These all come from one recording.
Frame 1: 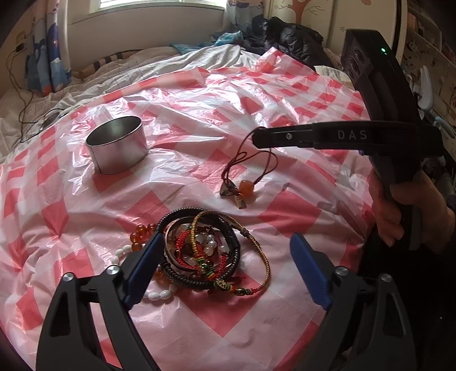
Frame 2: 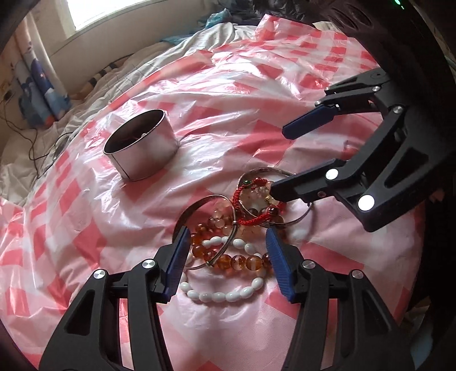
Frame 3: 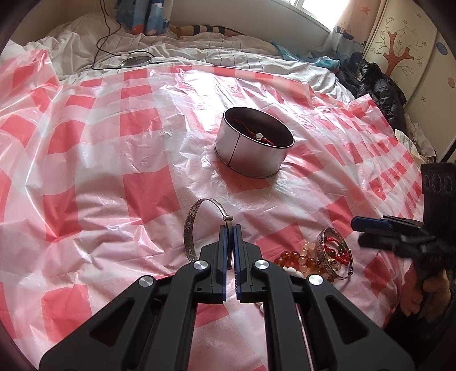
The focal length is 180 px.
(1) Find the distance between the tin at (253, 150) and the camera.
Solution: ~19.1 cm
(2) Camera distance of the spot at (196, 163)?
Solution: ~20.0 cm
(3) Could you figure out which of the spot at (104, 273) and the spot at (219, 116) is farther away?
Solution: the spot at (219, 116)
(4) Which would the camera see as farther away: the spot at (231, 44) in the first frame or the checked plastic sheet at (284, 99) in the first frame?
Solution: the spot at (231, 44) in the first frame
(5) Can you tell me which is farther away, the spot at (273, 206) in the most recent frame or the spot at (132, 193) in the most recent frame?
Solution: the spot at (273, 206) in the most recent frame
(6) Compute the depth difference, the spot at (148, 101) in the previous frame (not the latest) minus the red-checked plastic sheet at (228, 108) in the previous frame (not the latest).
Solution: ~11.4 cm
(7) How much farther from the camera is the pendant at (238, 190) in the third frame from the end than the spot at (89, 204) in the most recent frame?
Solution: 7.1 cm
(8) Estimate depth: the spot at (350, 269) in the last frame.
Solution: ~16.0 cm
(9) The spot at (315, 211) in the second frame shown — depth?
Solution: ~13.1 cm
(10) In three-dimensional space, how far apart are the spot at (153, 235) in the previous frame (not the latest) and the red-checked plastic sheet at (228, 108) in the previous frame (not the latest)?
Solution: ~18.6 cm
